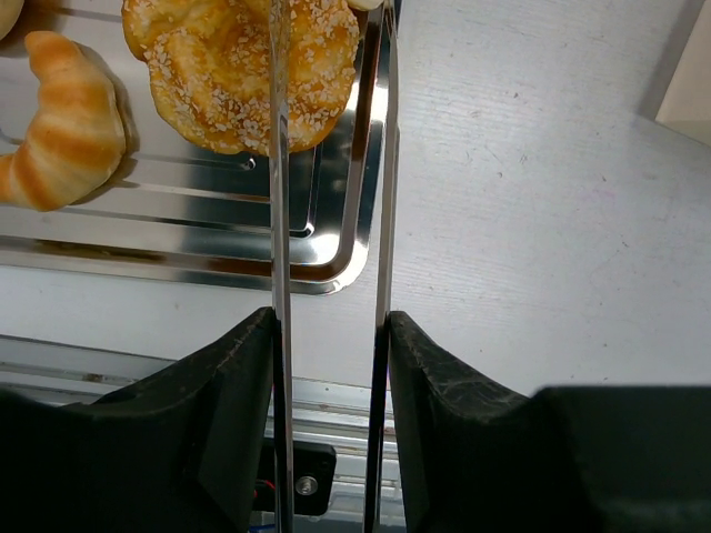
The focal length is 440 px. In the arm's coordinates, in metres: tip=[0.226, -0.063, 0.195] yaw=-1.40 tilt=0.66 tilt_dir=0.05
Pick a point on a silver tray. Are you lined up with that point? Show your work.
Silver tray: at (181, 215)
Spot straight below the gripper: (320, 236)
Error right in the image ≈ -0.102 m
Error up in the image ≈ 0.017 m
Image right, in the arm's axes = (cos(yaw), sin(yaw)) = (cos(-1.40), sin(-1.40)) = (0.170, -0.985)
Image up, in the arm's axes = (-sin(yaw), cos(yaw)) = (0.985, 0.170)
Move = error right · image right + error up · image up = -0.102 · (0.170, -0.985) + 0.017 · (0.985, 0.170) = (-0.001, 0.103) m
New position = tip + move = (0.226, -0.063) + (-0.001, 0.103) = (0.225, 0.040) m
Length of the move = √((-0.001)² + 0.103²) = 0.103 m
Lined up (within 0.02 m)? 0.103 ≥ 0.02, so no
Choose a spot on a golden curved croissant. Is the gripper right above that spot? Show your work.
Golden curved croissant: at (72, 149)
Spot straight below the gripper: (320, 236)
Error right in the image ≈ -0.153 m
Error up in the image ≈ 0.062 m
Image right, in the arm's axes = (cos(yaw), sin(yaw)) = (cos(-1.40), sin(-1.40)) = (0.170, -0.985)
Image up, in the arm's axes = (-sin(yaw), cos(yaw)) = (0.985, 0.170)
Move = error right · image right + error up · image up = -0.153 · (0.170, -0.985) + 0.062 · (0.985, 0.170) = (0.035, 0.161) m
New position = tip + move = (0.226, -0.063) + (0.035, 0.161) = (0.261, 0.098) m
Length of the move = √(0.035² + 0.161²) = 0.165 m
Lined up (within 0.02 m)? 0.165 ≥ 0.02, so no
